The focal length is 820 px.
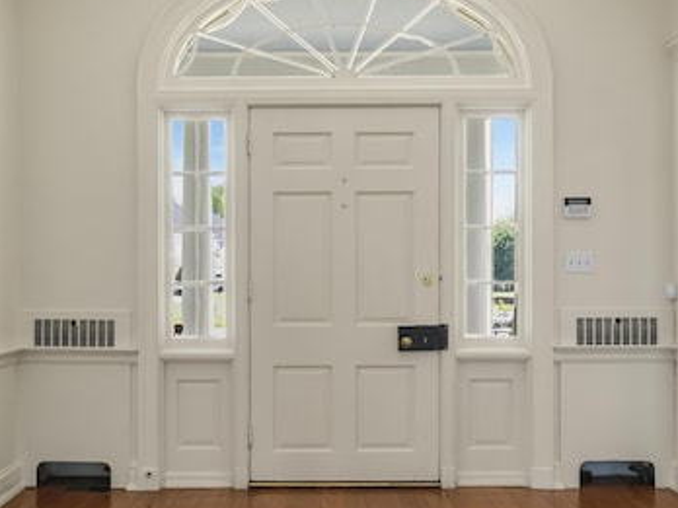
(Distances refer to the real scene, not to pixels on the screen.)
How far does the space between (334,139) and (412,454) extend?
6.47 feet

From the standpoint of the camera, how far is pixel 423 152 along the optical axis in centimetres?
499

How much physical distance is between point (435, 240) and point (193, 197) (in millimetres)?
1518

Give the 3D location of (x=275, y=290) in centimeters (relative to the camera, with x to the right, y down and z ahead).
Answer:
(-38, 23, 500)

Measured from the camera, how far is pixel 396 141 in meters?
5.01

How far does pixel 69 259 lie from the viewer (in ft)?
16.4

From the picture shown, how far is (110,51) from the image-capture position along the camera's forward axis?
501cm

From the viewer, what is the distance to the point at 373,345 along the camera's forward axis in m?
4.97

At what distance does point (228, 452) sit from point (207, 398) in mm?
353

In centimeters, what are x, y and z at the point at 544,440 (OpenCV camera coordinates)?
(123, 112, 487)

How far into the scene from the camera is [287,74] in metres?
5.06

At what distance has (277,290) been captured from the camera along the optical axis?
499cm

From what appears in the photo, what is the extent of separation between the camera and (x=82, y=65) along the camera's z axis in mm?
5013

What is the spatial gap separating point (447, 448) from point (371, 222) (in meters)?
1.44

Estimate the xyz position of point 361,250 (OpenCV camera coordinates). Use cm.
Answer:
(14, -2, 500)

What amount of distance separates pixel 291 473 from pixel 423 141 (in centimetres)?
217

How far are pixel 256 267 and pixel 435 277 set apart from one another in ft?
3.58

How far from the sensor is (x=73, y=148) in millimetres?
5009
